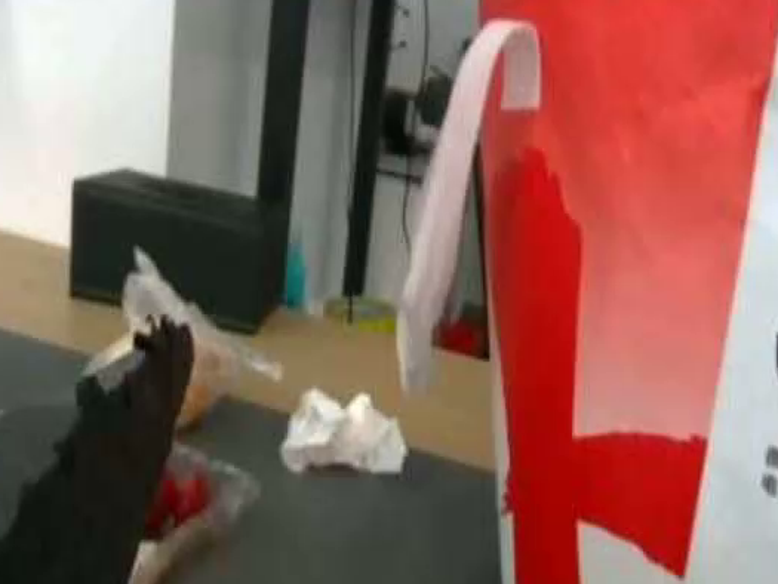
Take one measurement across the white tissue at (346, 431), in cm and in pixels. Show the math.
Actual span ≈ 8.9 cm
Edges: (288, 430), (401, 432)
Span in the image = √((401 - 288)² + (432 - 430)²) = 113 px
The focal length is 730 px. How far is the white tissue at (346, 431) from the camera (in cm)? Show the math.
Depth = focal length × actual span / span in the image = 730 × 8.9 / 113 = 57.5 cm
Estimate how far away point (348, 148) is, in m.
1.484
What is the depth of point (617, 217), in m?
0.228
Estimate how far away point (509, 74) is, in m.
0.267
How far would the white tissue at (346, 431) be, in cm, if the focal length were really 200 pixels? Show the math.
Depth = focal length × actual span / span in the image = 200 × 8.9 / 113 = 15.8 cm
